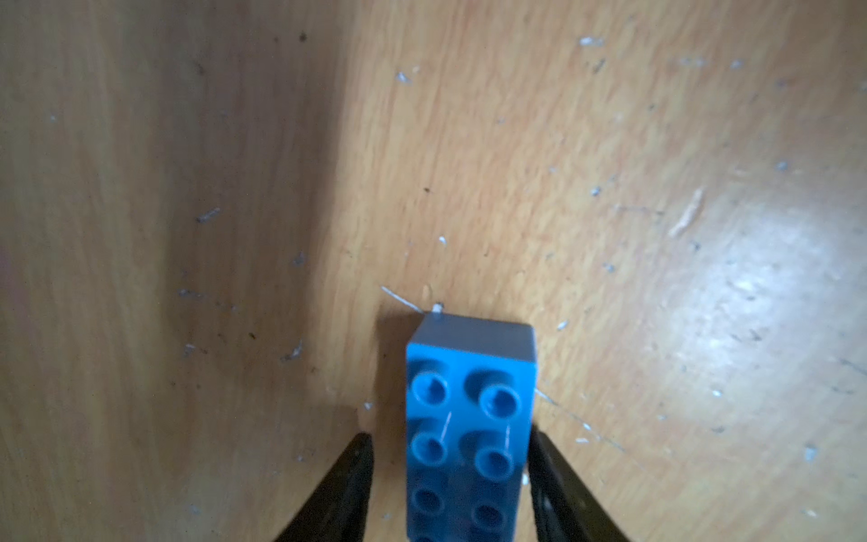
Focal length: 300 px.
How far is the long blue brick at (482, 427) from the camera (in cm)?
7.5
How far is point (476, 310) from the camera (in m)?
0.088
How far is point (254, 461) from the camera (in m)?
0.124
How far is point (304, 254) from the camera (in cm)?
9.5
